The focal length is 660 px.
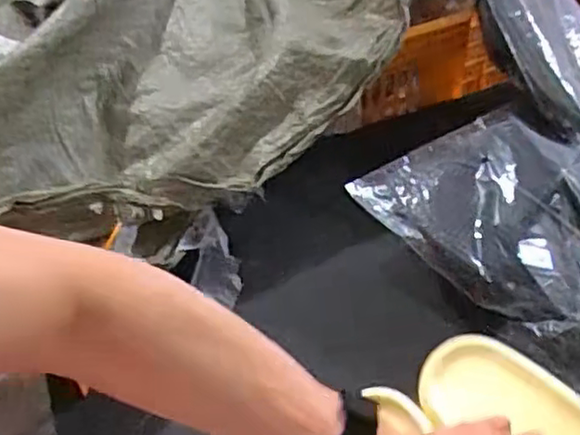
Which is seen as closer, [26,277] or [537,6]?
[26,277]

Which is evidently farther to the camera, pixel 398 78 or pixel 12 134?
pixel 398 78

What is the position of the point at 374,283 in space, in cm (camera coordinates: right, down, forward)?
(8.6, 6.7, 65.8)

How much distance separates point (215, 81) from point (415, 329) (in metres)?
0.331

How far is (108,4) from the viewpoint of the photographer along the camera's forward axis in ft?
2.305

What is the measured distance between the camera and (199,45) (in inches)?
28.44

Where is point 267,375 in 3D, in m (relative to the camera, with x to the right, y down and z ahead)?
(-0.012, 0.084, 0.350)

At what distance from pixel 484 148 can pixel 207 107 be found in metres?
0.284

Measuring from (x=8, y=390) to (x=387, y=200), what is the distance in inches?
40.76

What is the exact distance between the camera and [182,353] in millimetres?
333

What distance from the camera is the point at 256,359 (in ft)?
1.156

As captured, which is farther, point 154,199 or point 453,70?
point 453,70

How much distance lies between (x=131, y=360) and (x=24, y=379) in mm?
1140

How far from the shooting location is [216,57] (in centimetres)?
72.0

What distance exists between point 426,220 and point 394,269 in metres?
0.071

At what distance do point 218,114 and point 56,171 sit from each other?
16.8cm

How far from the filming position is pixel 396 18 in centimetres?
69.6

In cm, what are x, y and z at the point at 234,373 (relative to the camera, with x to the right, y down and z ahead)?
(-2.9, 8.1, 34.3)

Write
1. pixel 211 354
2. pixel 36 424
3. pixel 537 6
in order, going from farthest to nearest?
pixel 36 424, pixel 537 6, pixel 211 354

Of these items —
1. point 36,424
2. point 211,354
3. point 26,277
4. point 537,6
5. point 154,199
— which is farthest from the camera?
point 36,424

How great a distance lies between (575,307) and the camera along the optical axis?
0.548 meters

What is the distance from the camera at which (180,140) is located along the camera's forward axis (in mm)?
684

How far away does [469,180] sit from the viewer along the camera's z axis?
0.620 metres
